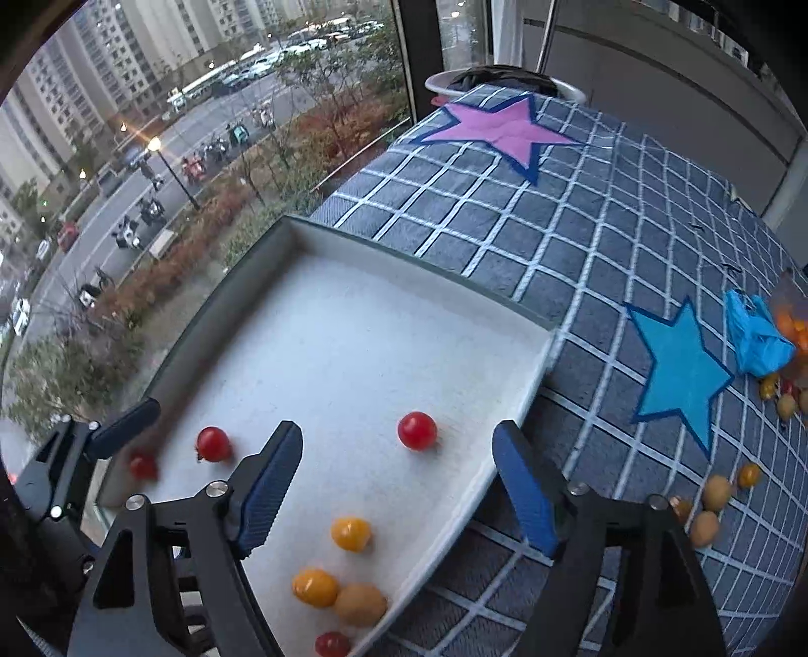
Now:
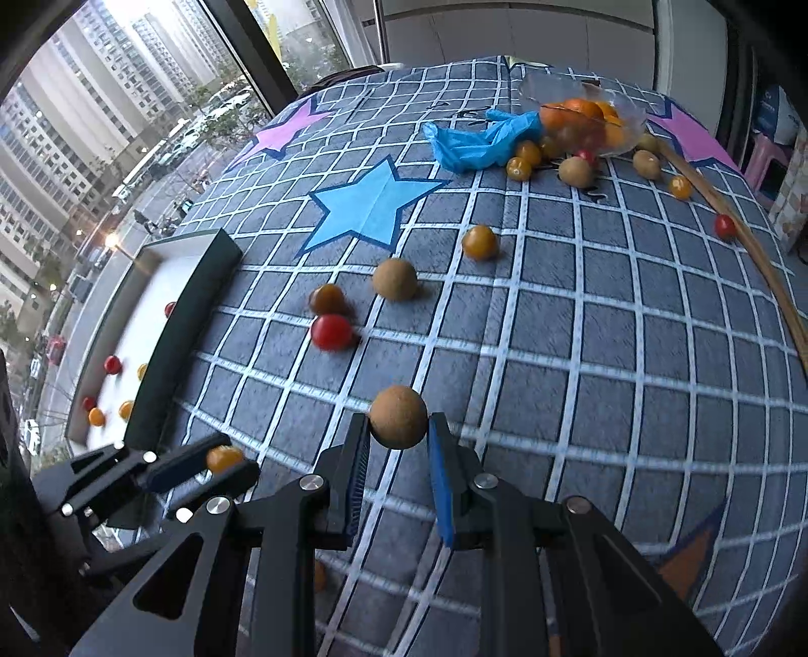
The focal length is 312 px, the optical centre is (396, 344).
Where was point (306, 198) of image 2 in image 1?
[623, 312]
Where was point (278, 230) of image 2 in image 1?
[598, 351]
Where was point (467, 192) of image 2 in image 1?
[743, 402]
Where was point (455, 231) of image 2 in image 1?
[736, 450]
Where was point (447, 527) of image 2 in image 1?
on the gripper
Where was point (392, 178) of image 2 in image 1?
[699, 342]
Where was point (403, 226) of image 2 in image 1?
[713, 428]
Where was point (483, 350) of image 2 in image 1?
[721, 557]
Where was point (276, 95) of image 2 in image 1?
[420, 56]
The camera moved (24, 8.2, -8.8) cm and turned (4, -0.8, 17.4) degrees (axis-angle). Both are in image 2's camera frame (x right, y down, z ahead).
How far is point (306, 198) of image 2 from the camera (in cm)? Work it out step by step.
Same point in image 1: (623, 312)
Lens distortion: too large to triangulate
Estimated depth ≈ 26.8 cm
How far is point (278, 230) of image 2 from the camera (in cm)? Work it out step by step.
Same point in image 1: (598, 351)
Lens distortion: too large to triangulate
Estimated depth ≈ 25.9 cm
